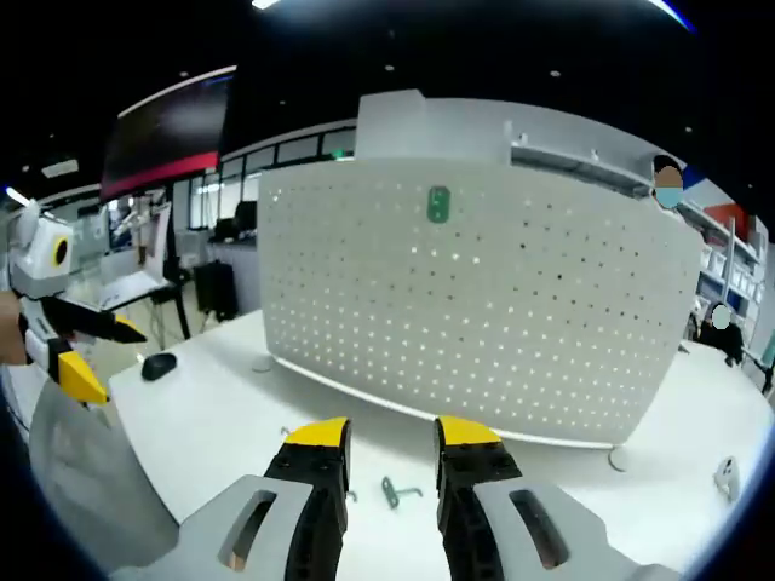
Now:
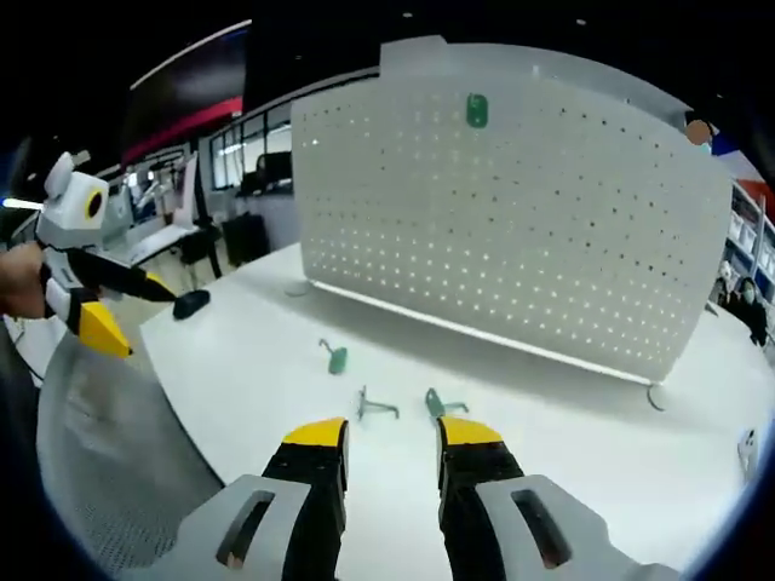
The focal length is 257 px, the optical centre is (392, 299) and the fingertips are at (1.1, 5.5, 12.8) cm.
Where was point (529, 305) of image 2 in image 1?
[489, 378]
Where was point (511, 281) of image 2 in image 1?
[470, 357]
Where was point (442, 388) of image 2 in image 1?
[395, 475]
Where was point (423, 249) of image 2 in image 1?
[381, 337]
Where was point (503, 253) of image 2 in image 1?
[461, 335]
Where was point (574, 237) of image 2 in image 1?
[534, 313]
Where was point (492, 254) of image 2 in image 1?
[450, 337]
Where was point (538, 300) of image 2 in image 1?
[498, 374]
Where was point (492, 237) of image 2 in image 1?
[450, 320]
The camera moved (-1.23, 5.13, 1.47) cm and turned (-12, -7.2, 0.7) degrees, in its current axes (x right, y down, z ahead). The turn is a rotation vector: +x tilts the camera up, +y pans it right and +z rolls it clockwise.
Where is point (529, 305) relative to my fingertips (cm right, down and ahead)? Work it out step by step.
Same point in image 1: (489, 378)
Lens distortion: too large to triangulate
Estimated depth ≈ 31.3 cm
Right of the camera ≈ 18.6 cm
Down from the camera ≈ 0.8 cm
From the fingertips = (right, down, depth) - fingertips = (18.6, 0.8, 31.3) - (1.1, 5.5, 12.8) = (17.5, -4.7, 18.5) cm
If I closed now, would that point be between the fingertips? no
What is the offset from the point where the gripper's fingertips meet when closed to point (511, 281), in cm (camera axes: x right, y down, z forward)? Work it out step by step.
Same point in image 1: (470, 357)
Lens distortion: too large to triangulate
Estimated depth ≈ 31.2 cm
Right of the camera ≈ 15.7 cm
Down from the camera ≈ -2.4 cm
From the fingertips = (right, down, depth) - fingertips = (15.7, -2.4, 31.2) - (1.1, 5.5, 12.8) = (14.6, -7.9, 18.4) cm
If I closed now, would that point be between the fingertips? no
